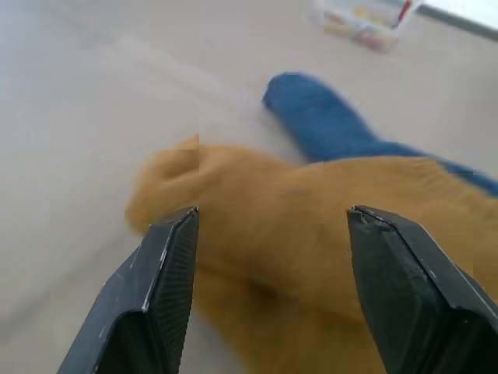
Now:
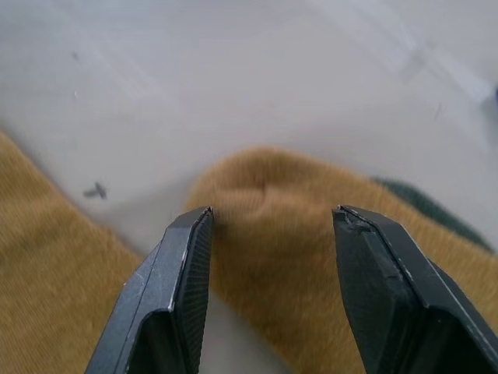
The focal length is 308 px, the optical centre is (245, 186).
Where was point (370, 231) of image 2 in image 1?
on the gripper
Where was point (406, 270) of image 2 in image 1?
on the gripper
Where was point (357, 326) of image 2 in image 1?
on the gripper
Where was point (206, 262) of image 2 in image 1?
on the gripper
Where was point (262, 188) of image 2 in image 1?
moved
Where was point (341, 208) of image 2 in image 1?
on the gripper
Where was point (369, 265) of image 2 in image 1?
on the gripper
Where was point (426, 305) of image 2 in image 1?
on the gripper
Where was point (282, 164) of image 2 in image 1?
moved
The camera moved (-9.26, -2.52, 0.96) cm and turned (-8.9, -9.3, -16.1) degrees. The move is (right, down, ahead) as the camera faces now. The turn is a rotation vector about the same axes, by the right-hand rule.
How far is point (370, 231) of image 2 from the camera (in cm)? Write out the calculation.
Same point in image 1: it moves with the camera, so can't triangulate
Depth ~ 7.6 cm
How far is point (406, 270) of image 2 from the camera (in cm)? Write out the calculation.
Same point in image 1: it moves with the camera, so can't triangulate
Depth ~ 6.2 cm
